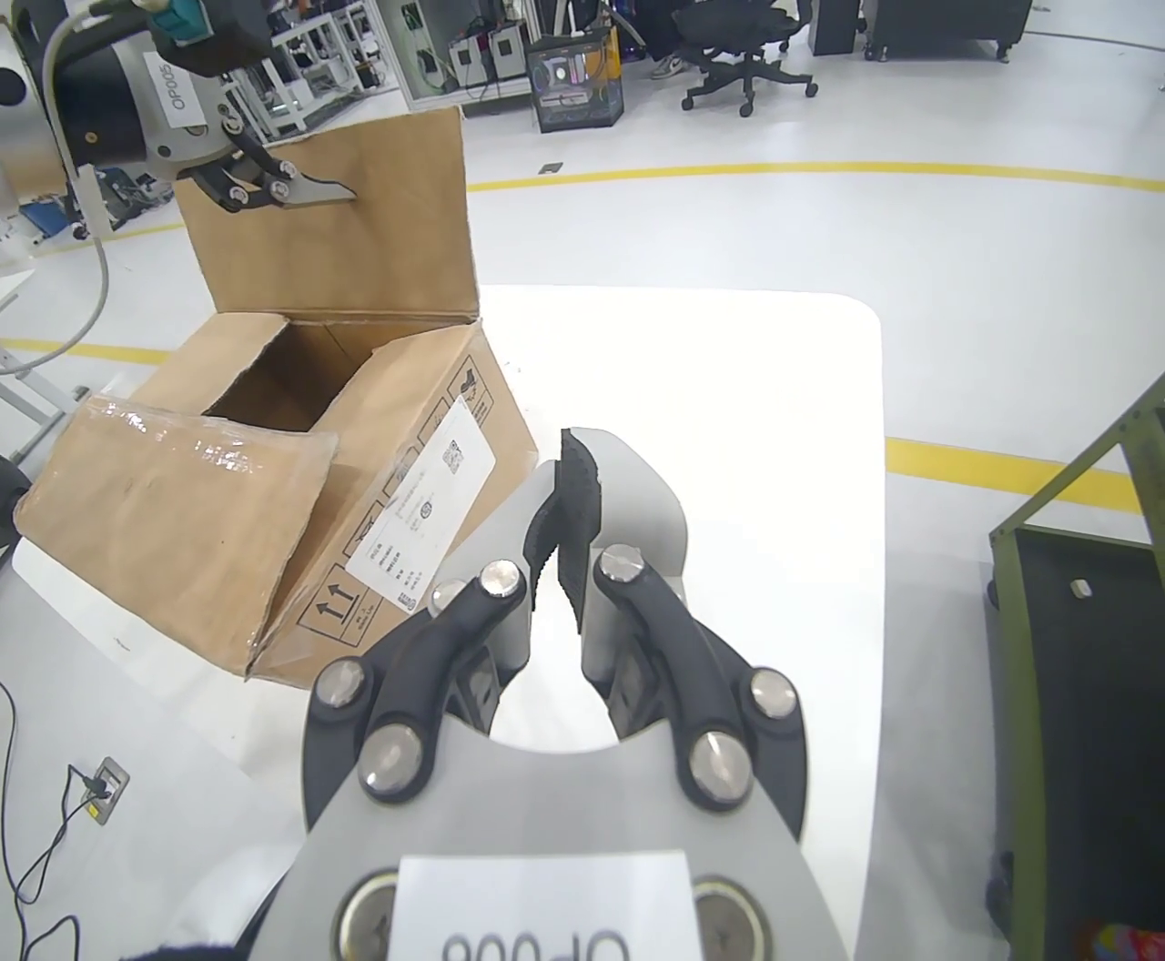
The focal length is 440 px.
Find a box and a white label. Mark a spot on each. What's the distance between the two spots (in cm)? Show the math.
Box: pixel (216, 501), depth ≈ 23.9 cm
White label: pixel (398, 559), depth ≈ 26.8 cm
Difference across the image ≈ 10.0 cm
Depth difference = 26.8 - 23.9 = 2.9 cm
Distance = √(difference across the image² + depth difference²) = √(10.0² + 2.9²) = 10.4 cm
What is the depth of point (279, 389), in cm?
44.5
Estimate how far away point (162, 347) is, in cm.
207.5
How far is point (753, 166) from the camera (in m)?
1.894
